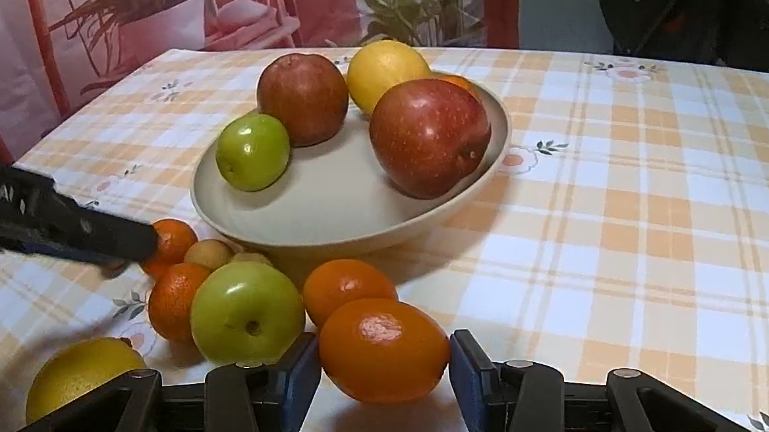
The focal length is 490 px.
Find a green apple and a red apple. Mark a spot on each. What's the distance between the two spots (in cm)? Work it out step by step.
Green apple: at (255, 143), depth ~ 28.1 cm
Red apple: at (431, 130), depth ~ 23.4 cm
Offset across the image ~ 9.9 cm
Depth offset = 28.1 - 23.4 = 4.7 cm
Total distance = sqrt(offset across the image**2 + depth offset**2) = sqrt(9.9**2 + 4.7**2) = 11.0 cm
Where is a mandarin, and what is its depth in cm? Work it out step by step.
Location: (383, 350)
Edges: (384, 299), (384, 403)
Size in pixels = 403 - 299 = 104 px
Actual size ~ 3.0 cm
Distance = focal length * actual size / size in pixels = 490 * 3.0 / 104 = 14.1 cm
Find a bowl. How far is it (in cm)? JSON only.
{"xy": [332, 205], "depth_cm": 27.9}
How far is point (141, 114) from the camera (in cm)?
46.9
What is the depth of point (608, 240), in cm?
22.4
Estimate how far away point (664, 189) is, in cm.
24.3
